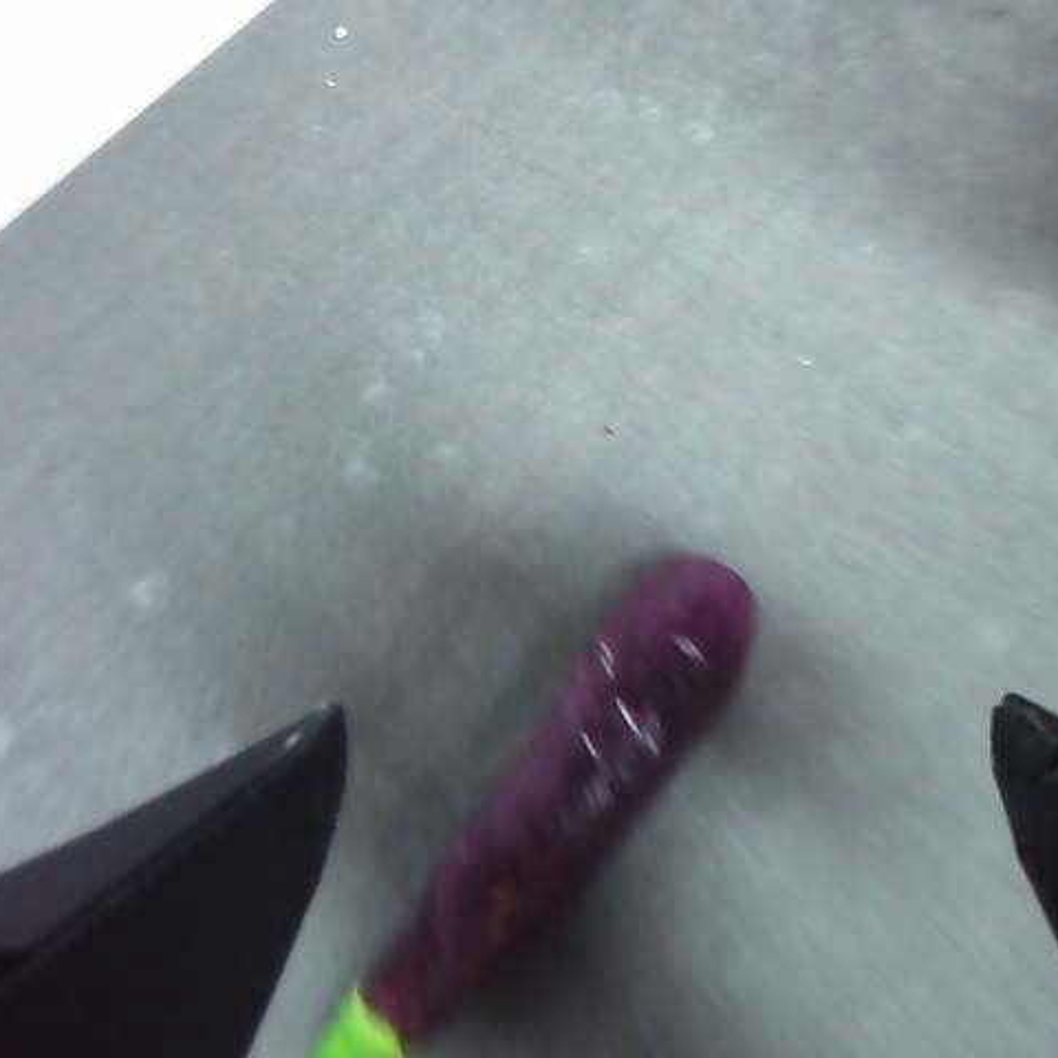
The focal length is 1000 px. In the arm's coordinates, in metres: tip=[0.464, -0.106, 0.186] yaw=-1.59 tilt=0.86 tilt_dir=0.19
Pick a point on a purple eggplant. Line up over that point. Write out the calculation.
Purple eggplant: at (653, 677)
Spot straight below the gripper: (815, 898)
Error right in the image ≈ -0.036 m
Error up in the image ≈ 0.053 m
Image right, in the arm's axes = (cos(yaw), sin(yaw)) = (cos(-1.59), sin(-1.59)) = (-0.019, -1.000)
Image up, in the arm's axes = (-sin(yaw), cos(yaw)) = (1.000, -0.019)
Move = error right * image right + error up * image up = -0.036 * (-0.019, -1.000) + 0.053 * (1.000, -0.019) = (0.054, 0.035) m
New position = tip + move = (0.464, -0.106) + (0.054, 0.035) = (0.518, -0.071) m
Distance to move = sqrt(0.054^2 + 0.035^2) = 0.064 m
Lined up before the move (within 0.02 m)? 0.064 >= 0.02, so no
